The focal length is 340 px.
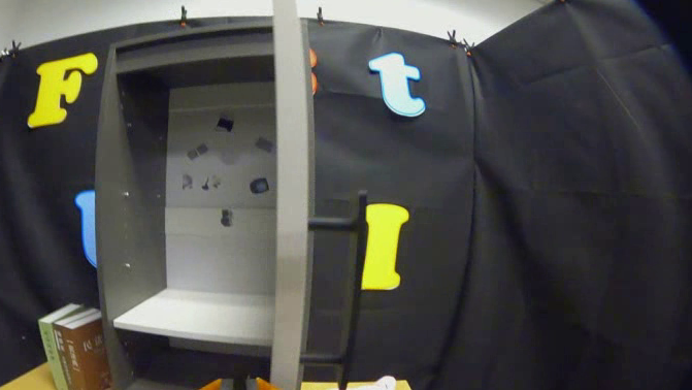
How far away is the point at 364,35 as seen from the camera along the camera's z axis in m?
0.484

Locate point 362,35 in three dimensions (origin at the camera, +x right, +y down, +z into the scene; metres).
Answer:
(0.045, -0.287, 0.483)

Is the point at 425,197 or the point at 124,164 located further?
the point at 425,197

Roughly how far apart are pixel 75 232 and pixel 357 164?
17.52 inches

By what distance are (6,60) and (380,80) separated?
0.721m

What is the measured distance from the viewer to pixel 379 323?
1.560ft

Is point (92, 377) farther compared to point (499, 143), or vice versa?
point (499, 143)

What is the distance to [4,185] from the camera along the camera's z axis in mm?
363

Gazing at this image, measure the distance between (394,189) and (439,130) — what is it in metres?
0.131

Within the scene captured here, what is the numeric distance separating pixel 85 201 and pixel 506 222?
0.643 meters

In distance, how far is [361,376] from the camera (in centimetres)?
46.7

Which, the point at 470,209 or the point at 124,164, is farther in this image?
the point at 470,209

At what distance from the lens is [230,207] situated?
32.7cm

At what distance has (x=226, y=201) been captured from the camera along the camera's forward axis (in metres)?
0.327

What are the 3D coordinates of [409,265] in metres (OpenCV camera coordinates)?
(0.098, 0.114, 0.485)

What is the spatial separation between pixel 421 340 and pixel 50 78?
81.3cm

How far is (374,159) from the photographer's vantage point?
0.478 meters

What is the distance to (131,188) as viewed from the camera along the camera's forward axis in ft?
0.863

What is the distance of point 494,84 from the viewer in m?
0.488

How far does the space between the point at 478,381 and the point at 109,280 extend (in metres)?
0.552

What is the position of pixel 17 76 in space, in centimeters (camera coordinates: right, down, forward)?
(-58.3, -30.3, 37.7)
